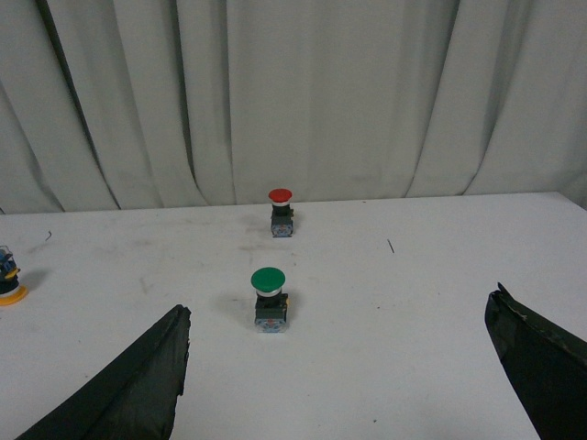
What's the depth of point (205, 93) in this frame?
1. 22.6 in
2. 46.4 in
1
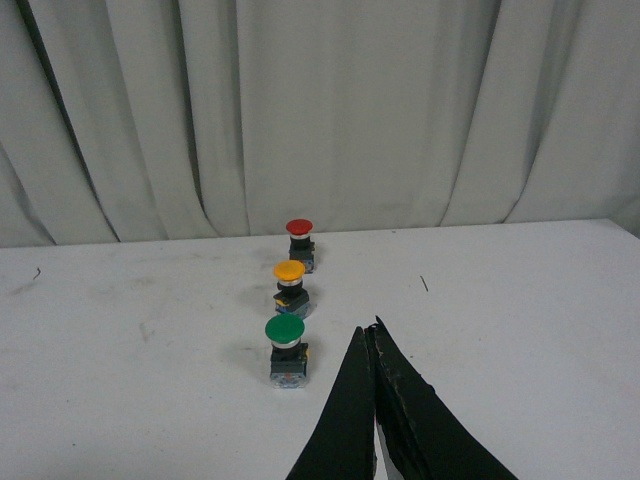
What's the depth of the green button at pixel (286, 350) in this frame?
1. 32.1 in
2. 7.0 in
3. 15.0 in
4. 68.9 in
3
